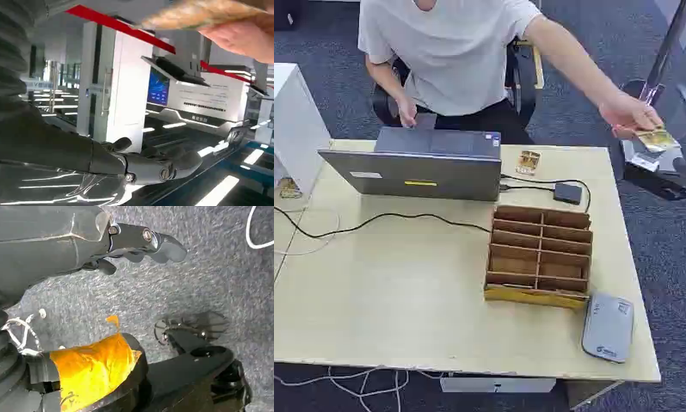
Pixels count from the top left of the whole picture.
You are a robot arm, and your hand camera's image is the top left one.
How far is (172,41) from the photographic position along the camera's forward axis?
1.154 meters

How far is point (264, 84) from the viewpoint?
9.170 feet

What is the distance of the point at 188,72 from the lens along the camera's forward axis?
42.70 inches

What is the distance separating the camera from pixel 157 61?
1133 mm

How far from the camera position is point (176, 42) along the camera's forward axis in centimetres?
113.2
